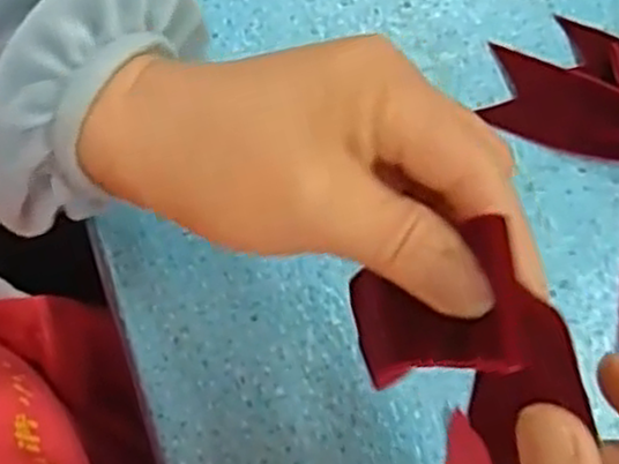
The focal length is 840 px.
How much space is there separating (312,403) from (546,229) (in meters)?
0.13

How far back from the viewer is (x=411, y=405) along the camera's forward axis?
14.51 inches

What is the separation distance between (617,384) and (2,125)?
0.19 metres

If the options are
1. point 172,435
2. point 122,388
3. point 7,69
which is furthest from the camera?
point 122,388

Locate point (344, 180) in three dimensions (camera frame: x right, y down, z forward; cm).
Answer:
(0.9, -1.3, 21.9)

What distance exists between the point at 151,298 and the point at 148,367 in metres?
0.03

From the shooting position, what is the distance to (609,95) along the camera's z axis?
386 millimetres

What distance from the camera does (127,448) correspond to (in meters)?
0.44

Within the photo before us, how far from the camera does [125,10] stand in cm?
24.9

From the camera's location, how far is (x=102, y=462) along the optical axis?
43.1 cm

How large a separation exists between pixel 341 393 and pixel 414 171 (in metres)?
0.16

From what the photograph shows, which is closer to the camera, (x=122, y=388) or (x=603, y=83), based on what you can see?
(x=603, y=83)

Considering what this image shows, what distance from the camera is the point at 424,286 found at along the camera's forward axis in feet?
0.75

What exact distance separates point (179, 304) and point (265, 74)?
16.3 centimetres

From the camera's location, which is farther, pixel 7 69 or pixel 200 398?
pixel 200 398

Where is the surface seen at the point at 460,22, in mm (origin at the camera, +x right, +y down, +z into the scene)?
(73, -102, 402)

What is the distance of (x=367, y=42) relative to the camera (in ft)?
0.75

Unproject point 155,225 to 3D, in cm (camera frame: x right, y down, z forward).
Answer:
(-6.9, -0.3, 37.3)

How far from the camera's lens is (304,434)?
1.190 feet

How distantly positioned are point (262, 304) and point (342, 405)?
0.178 feet

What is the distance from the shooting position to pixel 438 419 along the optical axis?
36.9 centimetres

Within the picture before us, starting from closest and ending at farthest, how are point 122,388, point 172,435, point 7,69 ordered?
point 7,69 < point 172,435 < point 122,388
